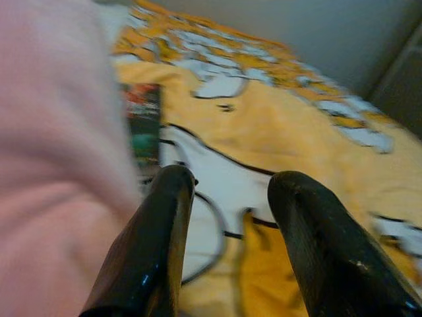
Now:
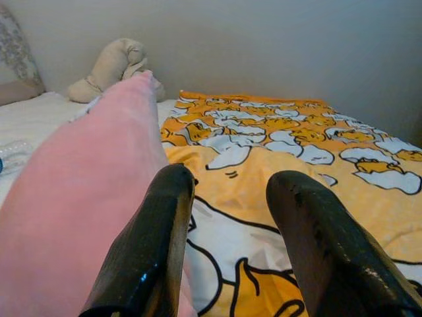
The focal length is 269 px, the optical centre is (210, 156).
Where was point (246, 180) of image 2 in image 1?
[248, 118]
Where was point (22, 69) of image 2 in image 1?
out of view
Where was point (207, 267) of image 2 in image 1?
[208, 216]
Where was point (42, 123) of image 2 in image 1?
out of view
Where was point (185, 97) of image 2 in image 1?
[141, 6]
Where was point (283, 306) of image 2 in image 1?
hidden
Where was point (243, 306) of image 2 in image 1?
[252, 262]
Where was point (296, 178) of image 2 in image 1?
on the gripper
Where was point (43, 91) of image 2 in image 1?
out of view
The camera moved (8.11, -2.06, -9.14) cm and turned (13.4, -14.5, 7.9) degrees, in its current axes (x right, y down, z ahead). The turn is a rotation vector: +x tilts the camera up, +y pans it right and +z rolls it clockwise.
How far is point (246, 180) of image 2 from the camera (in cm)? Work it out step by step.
Same point in image 1: (248, 118)
Lens distortion: small
With the camera's turn undone = (248, 118) rotated by (-13.4, 14.5, -7.9) degrees = (319, 171)
Disparity in x = 319 - 246 = 73 px
Pixels from centre = 319 - 210 = 109 px
Depth = (focal length * move right - pixels from centre * move ahead) / disparity = (269 * 8.11 - 109 * (-9.14)) / 73 = (2181.59 - (-996.26)) / 73 = 3177.85 / 73 = 43.5 cm
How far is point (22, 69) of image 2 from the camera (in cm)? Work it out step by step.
Same point in image 1: out of view, so can't triangulate
Depth by eye ≈ 135.1 cm
